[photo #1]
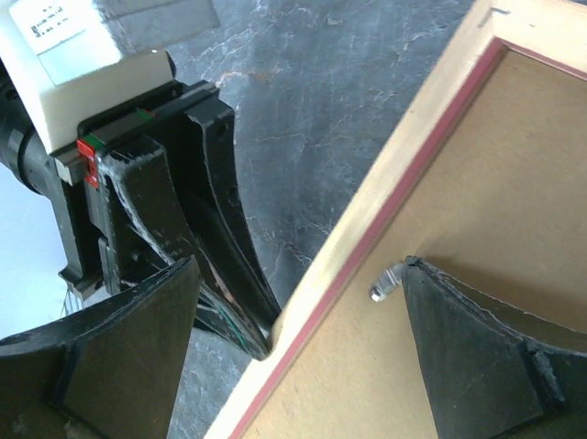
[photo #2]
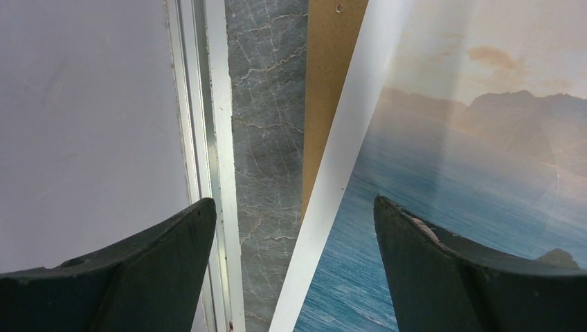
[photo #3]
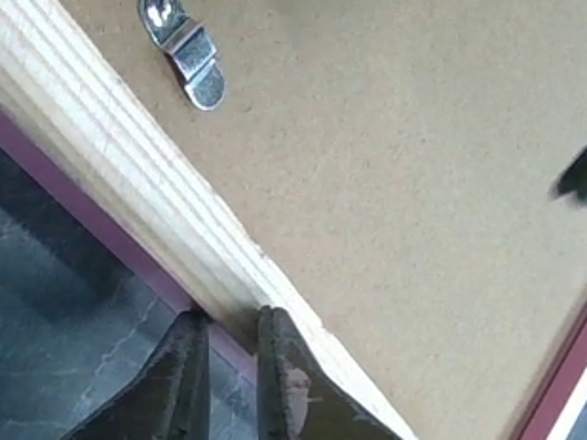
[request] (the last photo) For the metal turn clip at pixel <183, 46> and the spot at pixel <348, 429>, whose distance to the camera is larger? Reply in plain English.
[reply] The metal turn clip at pixel <183, 46> is deeper.
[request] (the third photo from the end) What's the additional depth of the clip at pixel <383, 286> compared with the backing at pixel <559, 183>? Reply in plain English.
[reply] 44 mm.
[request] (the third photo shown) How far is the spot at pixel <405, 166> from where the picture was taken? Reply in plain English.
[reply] The spot at pixel <405, 166> sits about 193 mm away.
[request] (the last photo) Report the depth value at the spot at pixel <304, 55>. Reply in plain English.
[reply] Roughly 161 mm.
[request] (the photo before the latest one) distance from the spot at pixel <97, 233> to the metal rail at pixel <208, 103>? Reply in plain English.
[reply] ~116 mm
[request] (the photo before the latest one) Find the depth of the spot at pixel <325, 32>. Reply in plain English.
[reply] About 134 mm.
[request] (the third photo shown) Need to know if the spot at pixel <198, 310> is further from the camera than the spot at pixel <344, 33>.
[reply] no
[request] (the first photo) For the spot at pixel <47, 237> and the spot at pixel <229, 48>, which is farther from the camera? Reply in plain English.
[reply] The spot at pixel <47, 237>.
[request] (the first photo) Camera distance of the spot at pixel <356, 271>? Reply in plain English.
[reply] Roughly 176 mm from the viewpoint.
